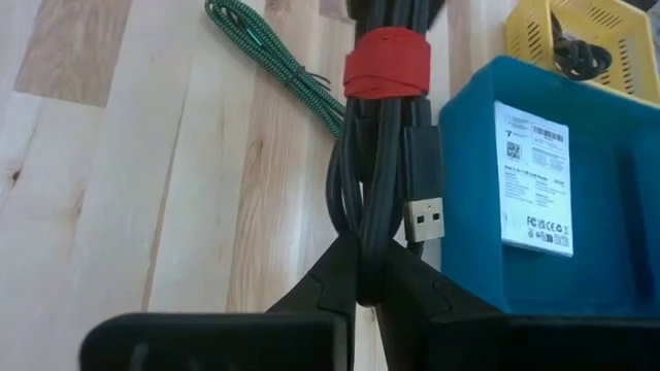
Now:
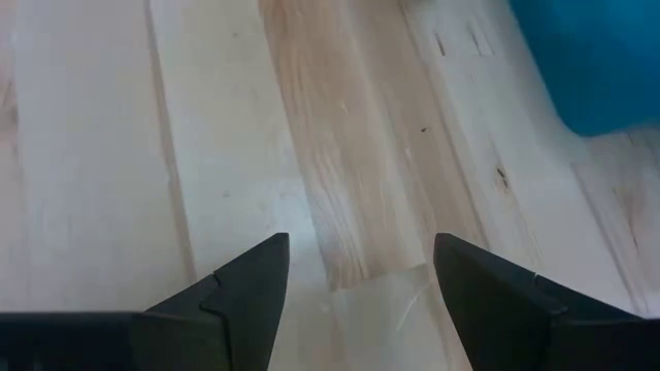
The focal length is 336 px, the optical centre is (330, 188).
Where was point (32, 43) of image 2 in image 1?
[100, 168]
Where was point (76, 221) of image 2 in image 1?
[90, 280]
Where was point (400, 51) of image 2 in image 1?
hidden
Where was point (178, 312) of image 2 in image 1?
on the gripper
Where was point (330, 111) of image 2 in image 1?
[264, 242]
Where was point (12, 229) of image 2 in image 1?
[56, 278]
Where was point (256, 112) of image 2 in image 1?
[215, 234]
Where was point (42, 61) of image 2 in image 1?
[102, 180]
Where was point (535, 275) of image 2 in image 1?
on the gripper
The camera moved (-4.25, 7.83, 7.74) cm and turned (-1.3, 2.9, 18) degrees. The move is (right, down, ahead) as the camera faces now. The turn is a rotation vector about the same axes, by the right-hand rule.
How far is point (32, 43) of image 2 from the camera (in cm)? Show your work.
Same point in image 1: (100, 168)
Lens distortion: small
With the camera's turn undone = (100, 168) rotated by (1.3, -2.9, -18) degrees = (79, 237)
Disparity in y = 237 − 43 = 194 px
Pixels from centre = 237 − 188 = 49 px
Depth = (focal length × move down − pixels from centre × move ahead) ÷ disparity = (336 × 7.83 − 49 × 7.74) ÷ 194 = (2630.88 − 379.26) ÷ 194 = 2251.62 ÷ 194 = 11.6 cm
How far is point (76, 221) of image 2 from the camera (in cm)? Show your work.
Same point in image 1: (90, 280)
Lens distortion: small
With the camera's turn undone = (90, 280) rotated by (1.3, -2.9, -18) degrees = (107, 349)
Disparity in y = 349 − 221 = 128 px
Pixels from centre = 349 − 188 = 161 px
Depth = (focal length × move down − pixels from centre × move ahead) ÷ disparity = (336 × 7.83 − 161 × 7.74) ÷ 128 = (2630.88 − 1246.14) ÷ 128 = 1384.74 ÷ 128 = 10.8 cm
